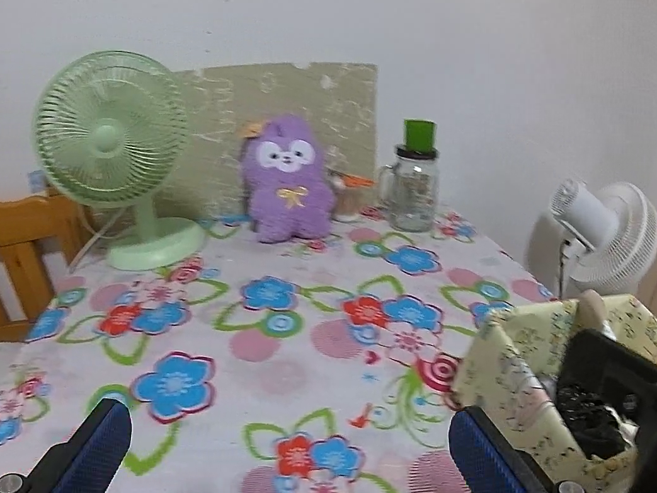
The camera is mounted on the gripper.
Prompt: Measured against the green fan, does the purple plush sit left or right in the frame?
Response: Right.

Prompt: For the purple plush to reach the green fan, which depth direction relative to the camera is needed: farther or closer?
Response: Closer.

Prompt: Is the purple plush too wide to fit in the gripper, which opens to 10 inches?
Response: No.

